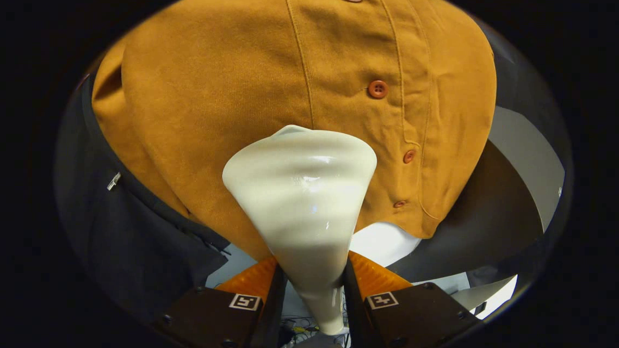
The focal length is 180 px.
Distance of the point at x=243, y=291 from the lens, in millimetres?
73 millimeters, roughly.
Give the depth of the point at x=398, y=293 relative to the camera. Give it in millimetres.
That's 59 millimeters.
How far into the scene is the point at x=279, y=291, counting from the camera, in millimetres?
Looks like 81 millimeters.
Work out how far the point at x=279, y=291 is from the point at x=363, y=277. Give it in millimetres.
52 millimeters or so.
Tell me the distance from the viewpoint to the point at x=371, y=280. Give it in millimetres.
The depth is 83 millimeters.
